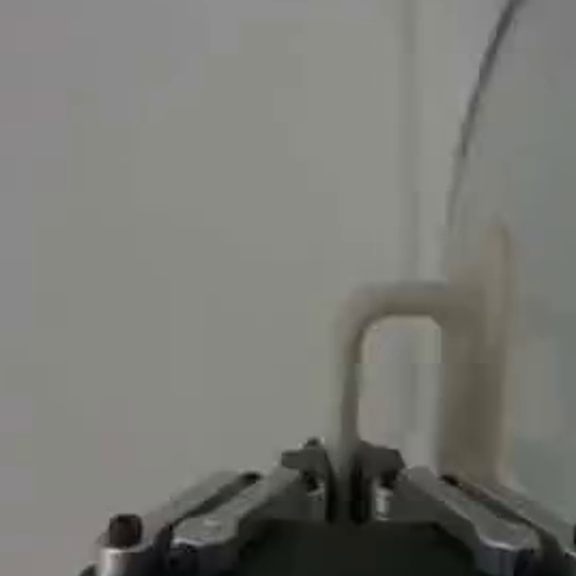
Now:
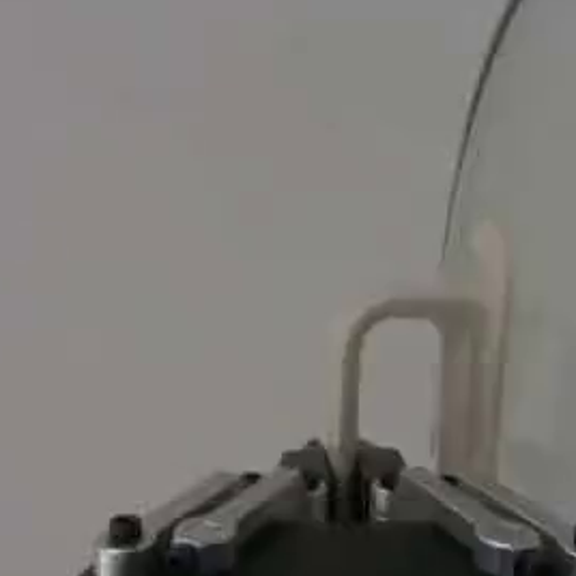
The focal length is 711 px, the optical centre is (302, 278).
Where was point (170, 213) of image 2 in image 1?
out of view
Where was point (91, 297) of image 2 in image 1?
out of view
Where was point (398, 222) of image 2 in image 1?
[32, 42]
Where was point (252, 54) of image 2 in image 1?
out of view
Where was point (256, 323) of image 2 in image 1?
out of view
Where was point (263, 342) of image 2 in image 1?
out of view
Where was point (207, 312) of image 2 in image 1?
out of view
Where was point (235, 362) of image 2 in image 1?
out of view
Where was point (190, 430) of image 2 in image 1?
out of view
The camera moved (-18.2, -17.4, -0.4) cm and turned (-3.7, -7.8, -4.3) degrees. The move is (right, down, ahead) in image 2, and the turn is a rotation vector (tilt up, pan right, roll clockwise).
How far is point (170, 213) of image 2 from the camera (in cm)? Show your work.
Same point in image 1: out of view, so can't triangulate
Depth ≈ 52.6 cm
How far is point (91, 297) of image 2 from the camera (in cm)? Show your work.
Same point in image 1: out of view, so can't triangulate
Depth ≈ 53.9 cm
